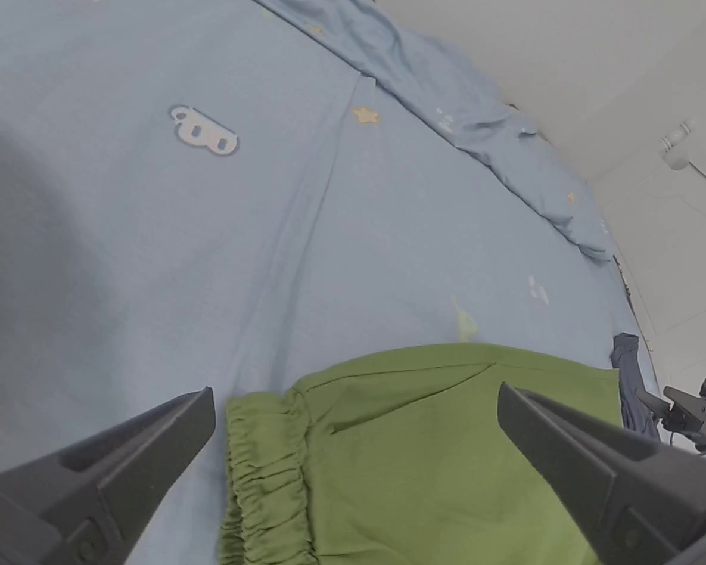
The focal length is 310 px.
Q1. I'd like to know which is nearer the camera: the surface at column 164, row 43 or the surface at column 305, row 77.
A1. the surface at column 164, row 43

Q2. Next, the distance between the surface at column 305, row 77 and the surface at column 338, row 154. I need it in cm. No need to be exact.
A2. 11cm

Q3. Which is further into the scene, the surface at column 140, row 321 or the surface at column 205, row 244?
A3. the surface at column 205, row 244

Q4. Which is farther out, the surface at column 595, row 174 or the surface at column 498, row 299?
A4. the surface at column 595, row 174

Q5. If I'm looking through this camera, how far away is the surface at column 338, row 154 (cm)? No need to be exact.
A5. 24cm

